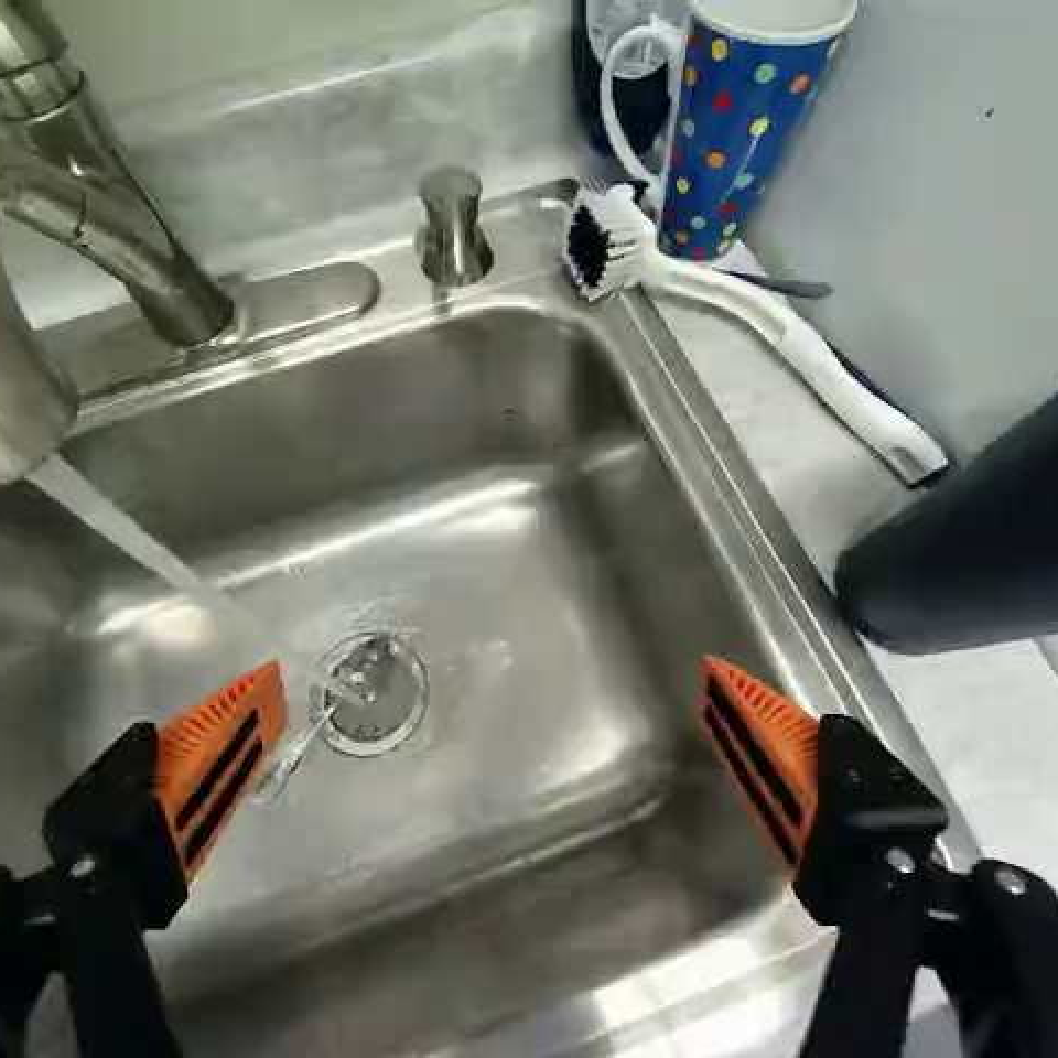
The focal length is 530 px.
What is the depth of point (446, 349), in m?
0.410
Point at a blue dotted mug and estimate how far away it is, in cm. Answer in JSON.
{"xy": [746, 56], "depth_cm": 26.6}
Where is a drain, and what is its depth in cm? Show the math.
Location: (373, 662)
Endpoints: (374, 633), (374, 754)
Size in pixels = 754 - 633 = 121 px
True size: about 11.3 cm
Depth = focal length * true size / size in pixels = 530 * 11.3 / 121 = 49.5 cm
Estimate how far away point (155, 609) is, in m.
0.517
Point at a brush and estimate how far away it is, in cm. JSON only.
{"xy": [609, 241], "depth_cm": 33.8}
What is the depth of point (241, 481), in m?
0.452
